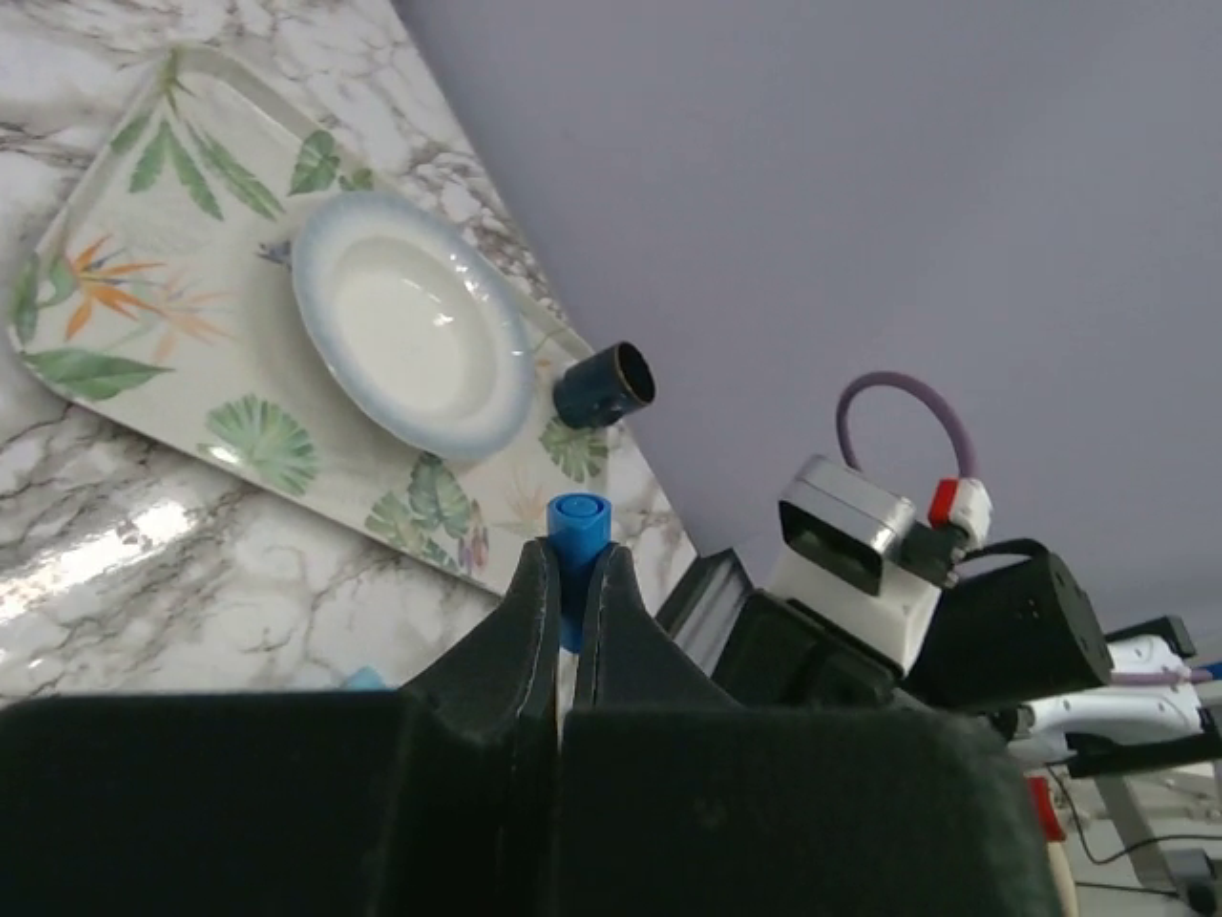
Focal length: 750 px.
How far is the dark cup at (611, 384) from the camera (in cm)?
70.6
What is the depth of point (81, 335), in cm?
38.7
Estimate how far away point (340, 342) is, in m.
0.47
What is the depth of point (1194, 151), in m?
0.60
